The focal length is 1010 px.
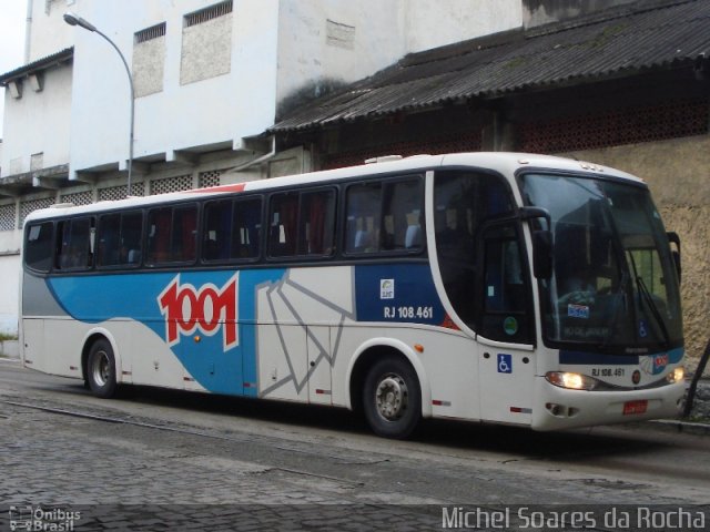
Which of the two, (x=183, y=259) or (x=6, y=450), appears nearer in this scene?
(x=6, y=450)

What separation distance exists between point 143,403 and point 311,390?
13.2ft

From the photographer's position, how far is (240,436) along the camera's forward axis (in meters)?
10.9

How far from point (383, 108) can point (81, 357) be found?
22.7 ft

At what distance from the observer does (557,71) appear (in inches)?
625

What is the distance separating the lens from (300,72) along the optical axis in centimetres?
2223

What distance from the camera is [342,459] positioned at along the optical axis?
9.17m

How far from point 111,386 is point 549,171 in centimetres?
819

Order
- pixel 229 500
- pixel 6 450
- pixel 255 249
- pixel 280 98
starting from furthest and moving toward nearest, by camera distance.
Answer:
pixel 280 98
pixel 255 249
pixel 6 450
pixel 229 500

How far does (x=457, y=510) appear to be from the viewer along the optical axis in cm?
677

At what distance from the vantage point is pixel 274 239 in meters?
12.3

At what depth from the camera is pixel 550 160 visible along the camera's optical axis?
33.3 feet

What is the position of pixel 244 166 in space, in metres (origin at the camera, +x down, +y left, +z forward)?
(-2.22, 2.47, 22.67)

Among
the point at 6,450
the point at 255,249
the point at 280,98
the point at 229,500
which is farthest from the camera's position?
the point at 280,98

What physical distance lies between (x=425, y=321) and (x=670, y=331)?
2462mm

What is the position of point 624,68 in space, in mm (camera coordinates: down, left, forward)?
(-2823, -3835, 14453)

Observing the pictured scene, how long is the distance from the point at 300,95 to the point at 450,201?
12.3 metres

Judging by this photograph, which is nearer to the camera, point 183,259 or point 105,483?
point 105,483

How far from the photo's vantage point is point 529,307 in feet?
30.8

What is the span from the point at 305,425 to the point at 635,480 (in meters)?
5.02

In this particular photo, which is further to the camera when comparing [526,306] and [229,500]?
[526,306]

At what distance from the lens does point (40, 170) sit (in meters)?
30.1

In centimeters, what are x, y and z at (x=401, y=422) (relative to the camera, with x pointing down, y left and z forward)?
(166, -49, 1071)
